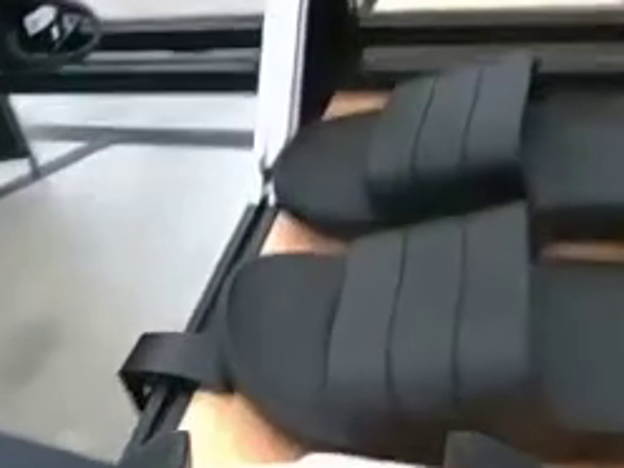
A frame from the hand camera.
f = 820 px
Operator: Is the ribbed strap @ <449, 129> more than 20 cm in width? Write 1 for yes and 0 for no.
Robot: 0
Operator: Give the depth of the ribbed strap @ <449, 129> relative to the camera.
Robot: About 15.2 in.
